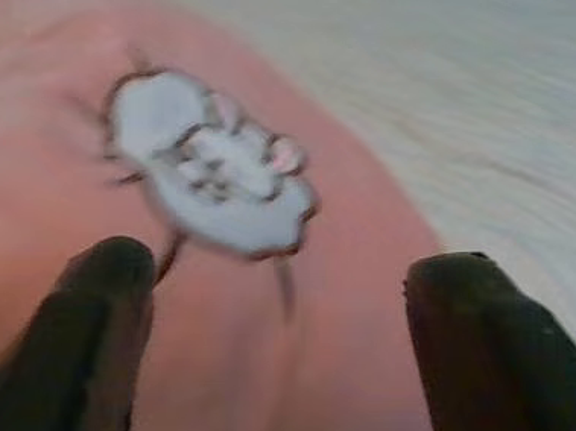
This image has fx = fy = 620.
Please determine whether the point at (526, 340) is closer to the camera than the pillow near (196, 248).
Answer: Yes
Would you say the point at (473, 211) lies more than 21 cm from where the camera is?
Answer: Yes
